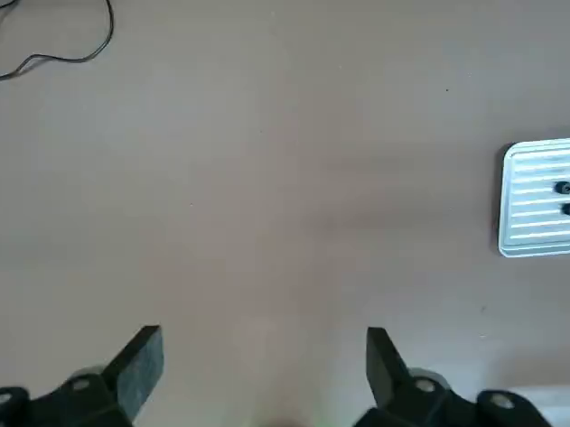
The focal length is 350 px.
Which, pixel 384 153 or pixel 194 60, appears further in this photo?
pixel 384 153

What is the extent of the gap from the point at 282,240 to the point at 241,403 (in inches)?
13.54

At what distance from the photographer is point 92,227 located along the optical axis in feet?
1.947

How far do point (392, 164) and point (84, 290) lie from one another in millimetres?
579

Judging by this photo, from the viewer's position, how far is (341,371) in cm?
66.5

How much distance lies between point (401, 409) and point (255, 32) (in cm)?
55.4

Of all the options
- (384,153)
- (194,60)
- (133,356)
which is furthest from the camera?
(384,153)

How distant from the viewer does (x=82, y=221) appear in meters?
0.591

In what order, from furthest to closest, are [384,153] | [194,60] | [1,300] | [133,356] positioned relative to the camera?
[1,300] > [384,153] > [194,60] > [133,356]

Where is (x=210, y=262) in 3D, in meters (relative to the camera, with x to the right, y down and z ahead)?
(-0.129, 0.085, 0.611)

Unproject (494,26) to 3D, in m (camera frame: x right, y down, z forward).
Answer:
(0.319, -0.285, 0.533)

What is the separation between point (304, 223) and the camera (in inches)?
23.55

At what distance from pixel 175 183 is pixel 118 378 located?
501 mm

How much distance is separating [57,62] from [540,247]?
2.790ft

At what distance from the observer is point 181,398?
674 millimetres

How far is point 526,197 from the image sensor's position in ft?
1.942

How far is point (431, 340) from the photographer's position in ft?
2.144

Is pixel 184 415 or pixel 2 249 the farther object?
pixel 184 415

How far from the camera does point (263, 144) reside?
56.8cm

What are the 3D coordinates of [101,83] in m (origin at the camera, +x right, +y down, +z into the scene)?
(-0.284, -0.202, 0.542)

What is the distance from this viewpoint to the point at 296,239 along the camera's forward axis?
604 mm

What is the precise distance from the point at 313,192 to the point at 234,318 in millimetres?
271

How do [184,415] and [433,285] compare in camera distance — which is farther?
[184,415]
